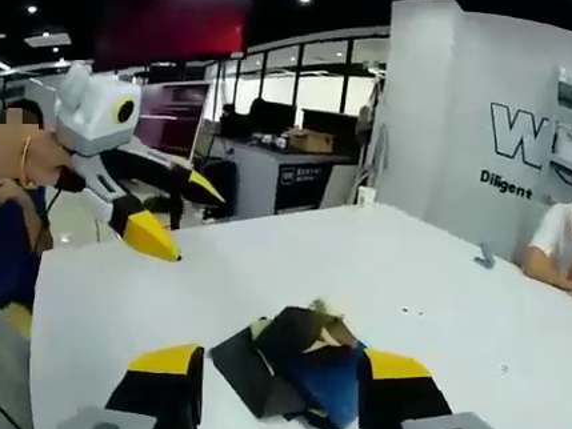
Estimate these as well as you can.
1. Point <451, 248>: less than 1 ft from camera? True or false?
false
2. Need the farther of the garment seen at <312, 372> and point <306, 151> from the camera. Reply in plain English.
point <306, 151>
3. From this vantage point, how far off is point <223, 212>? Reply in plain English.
The depth is 8.9 ft.
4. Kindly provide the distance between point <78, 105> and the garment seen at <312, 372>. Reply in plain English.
~1.2 ft
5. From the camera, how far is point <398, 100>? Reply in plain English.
Maybe 8.0 ft.
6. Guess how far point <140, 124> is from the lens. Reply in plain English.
About 2.7 ft from the camera.
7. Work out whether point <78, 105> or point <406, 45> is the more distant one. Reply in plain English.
That would be point <406, 45>.
